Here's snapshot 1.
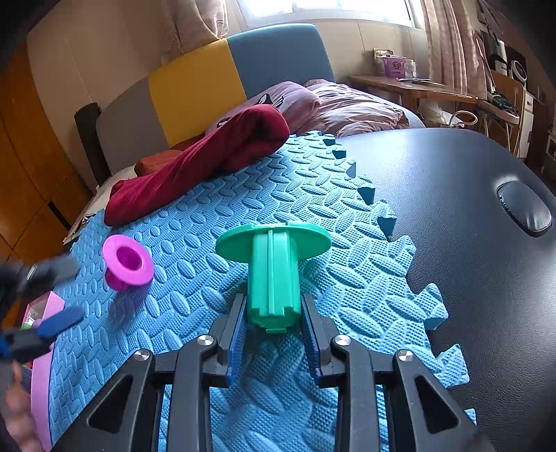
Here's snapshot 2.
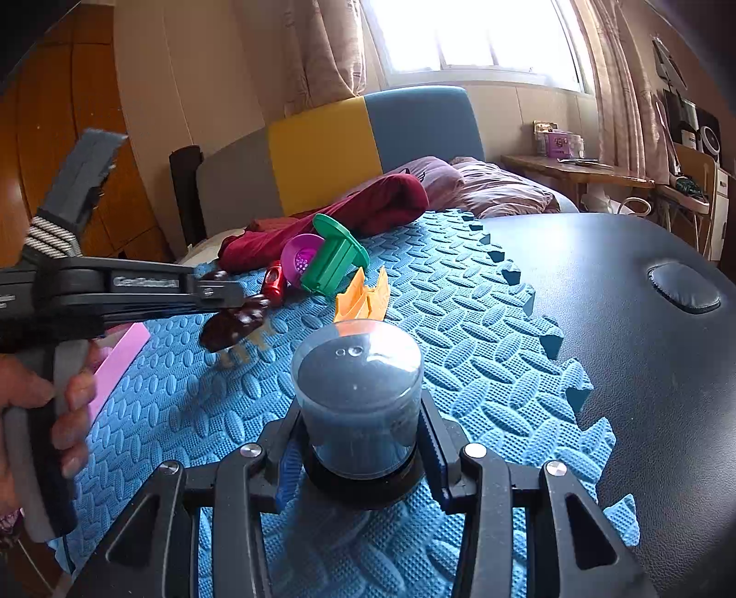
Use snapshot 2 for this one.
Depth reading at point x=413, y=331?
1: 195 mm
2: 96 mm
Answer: 1
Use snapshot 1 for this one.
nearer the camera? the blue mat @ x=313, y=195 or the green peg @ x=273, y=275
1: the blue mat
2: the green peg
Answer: 2
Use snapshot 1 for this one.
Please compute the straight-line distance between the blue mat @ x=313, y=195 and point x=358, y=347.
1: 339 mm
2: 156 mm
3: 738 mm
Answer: 2
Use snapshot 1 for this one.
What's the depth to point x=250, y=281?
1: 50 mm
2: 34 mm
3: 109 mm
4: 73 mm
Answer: 3
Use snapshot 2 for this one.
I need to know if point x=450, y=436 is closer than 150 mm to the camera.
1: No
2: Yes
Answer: 2
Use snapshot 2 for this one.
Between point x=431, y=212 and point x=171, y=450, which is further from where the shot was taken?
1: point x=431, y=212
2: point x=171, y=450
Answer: 1
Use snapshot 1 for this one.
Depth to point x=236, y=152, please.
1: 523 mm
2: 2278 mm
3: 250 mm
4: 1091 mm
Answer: 3
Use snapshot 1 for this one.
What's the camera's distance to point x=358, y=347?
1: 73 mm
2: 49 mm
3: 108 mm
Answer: 1
